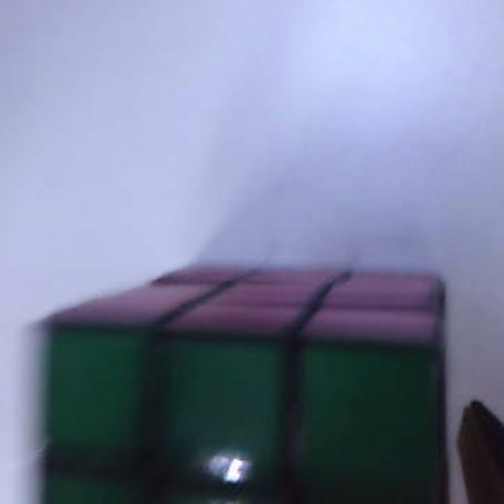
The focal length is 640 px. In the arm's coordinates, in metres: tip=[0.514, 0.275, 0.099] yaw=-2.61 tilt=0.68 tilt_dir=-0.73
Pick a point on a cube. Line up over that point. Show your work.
Cube: pixel (241, 385)
Spot straight below the gripper: (215, 413)
Offset right in the image ≈ 0.008 m
Offset up in the image ≈ 0.008 m
Image right, in the arm's axes = (cos(yaw), sin(yaw)) = (cos(-2.61), sin(-2.61)) = (-0.862, -0.507)
Image up, in the arm's axes = (-sin(yaw), cos(yaw)) = (0.507, -0.862)
Move = offset right × image right + offset up × image up = 0.008 × (-0.862, -0.507) + 0.008 × (0.507, -0.862) = (-0.003, -0.011) m
Goal = tip + move = (0.514, 0.275) + (-0.003, -0.011) = (0.511, 0.264) m
Distance to move = √((-0.003)² + (-0.011)²) = 0.011 m
Already lined up (within 0.02 m)? 0.011 < 0.02, so yes
